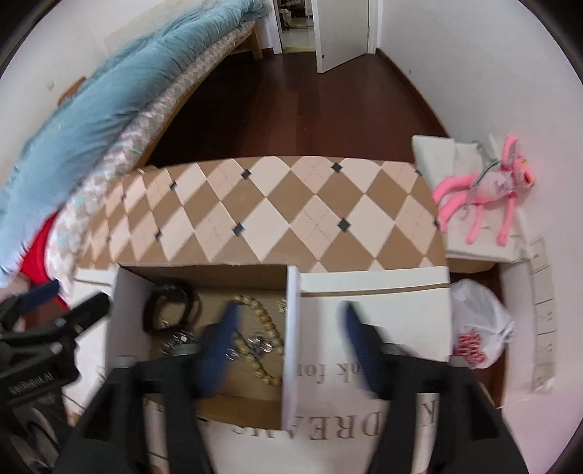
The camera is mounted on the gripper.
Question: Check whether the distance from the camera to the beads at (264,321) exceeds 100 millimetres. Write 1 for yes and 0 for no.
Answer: 1

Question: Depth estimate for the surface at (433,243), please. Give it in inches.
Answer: approx. 8.9 inches

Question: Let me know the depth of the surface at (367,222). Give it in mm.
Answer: approx. 246 millimetres

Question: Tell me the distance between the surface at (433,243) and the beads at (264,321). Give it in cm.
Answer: approx. 20.9 centimetres

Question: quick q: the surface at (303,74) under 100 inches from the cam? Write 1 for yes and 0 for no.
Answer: 1

